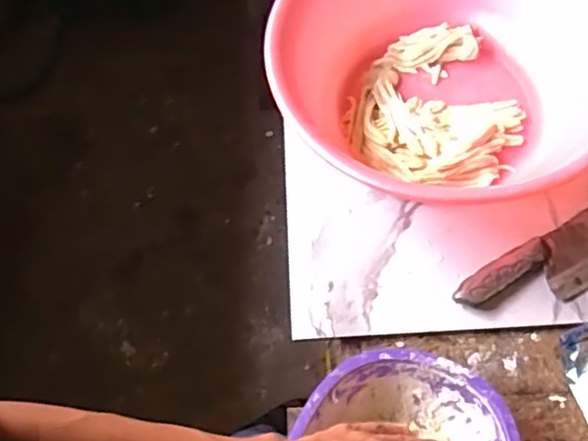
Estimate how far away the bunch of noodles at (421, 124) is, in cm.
77.9
